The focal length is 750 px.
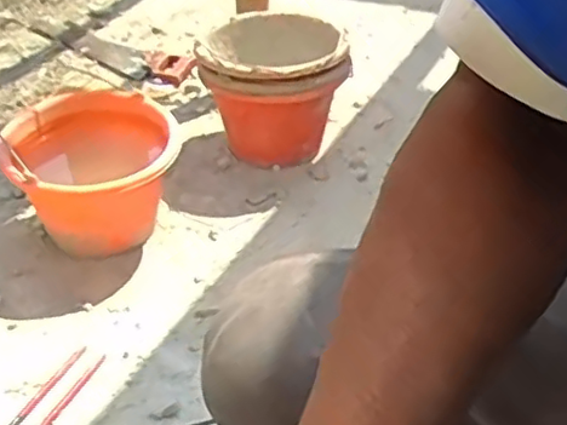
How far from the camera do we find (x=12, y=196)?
4.012 ft

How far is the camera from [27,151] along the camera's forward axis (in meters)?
1.108

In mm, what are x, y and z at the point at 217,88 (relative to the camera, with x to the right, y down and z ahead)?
(-102, -190, 1151)

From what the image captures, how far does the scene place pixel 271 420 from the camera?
40.8 cm

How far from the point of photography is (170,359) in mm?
921

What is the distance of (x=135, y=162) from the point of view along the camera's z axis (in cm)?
128.2

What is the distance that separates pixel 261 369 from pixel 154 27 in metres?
1.612

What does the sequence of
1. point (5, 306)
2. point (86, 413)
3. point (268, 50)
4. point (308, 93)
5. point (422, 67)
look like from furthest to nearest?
point (422, 67) > point (268, 50) > point (308, 93) > point (5, 306) > point (86, 413)

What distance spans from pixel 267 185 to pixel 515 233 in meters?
0.946

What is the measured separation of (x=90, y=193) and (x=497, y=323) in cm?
80.2

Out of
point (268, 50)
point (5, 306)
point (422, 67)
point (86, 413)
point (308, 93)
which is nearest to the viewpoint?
point (86, 413)

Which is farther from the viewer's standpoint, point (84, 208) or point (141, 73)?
point (141, 73)

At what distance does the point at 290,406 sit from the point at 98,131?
87.0cm

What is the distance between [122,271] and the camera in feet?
3.612

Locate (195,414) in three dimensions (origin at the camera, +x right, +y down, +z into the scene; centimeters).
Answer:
(-10.1, 23.2, 86.2)

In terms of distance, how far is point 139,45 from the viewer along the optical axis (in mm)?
1786

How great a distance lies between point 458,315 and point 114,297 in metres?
0.788

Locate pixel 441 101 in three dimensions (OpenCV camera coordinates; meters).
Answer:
(0.071, -0.050, 0.339)

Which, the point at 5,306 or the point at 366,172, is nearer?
the point at 5,306

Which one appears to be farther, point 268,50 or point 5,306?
point 268,50

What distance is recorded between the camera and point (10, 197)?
1.222 m

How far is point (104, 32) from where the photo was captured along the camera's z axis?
1812 mm

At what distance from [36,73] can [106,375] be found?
37.32 inches
